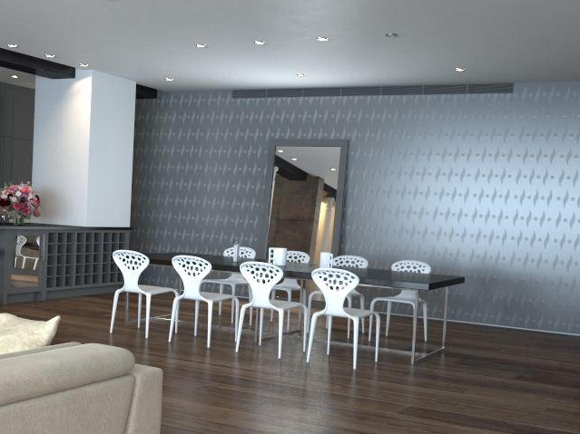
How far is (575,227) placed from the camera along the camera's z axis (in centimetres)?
958

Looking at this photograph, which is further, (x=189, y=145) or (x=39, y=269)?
(x=189, y=145)

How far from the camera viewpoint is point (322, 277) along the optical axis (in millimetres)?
6803

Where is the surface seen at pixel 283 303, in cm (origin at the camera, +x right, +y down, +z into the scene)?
(-6, 79, 727)

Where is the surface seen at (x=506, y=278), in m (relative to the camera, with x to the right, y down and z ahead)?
(2.66, 0.76, 9.93)

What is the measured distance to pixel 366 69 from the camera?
31.3 feet

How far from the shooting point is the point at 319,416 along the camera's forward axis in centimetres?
505

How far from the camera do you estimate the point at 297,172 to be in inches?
440

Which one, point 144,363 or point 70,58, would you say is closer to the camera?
point 144,363

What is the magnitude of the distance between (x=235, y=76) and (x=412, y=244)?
10.4ft

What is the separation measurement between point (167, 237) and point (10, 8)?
535 centimetres

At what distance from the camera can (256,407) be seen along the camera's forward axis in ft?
17.0

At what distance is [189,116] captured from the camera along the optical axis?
475 inches

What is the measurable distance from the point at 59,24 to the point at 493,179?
212 inches

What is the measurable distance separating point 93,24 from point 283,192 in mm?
4134

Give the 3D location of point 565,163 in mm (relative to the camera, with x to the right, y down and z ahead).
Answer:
(3259, -631, 9648)

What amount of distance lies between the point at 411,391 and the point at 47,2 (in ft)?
14.9

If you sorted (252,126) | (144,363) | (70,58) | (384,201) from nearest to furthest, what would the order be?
(144,363) → (70,58) → (384,201) → (252,126)

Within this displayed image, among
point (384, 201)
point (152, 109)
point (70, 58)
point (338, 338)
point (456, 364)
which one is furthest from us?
point (152, 109)

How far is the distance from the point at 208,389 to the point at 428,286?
2.26m

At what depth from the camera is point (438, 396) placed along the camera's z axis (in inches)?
229

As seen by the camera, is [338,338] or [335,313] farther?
[338,338]

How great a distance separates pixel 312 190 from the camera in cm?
1104
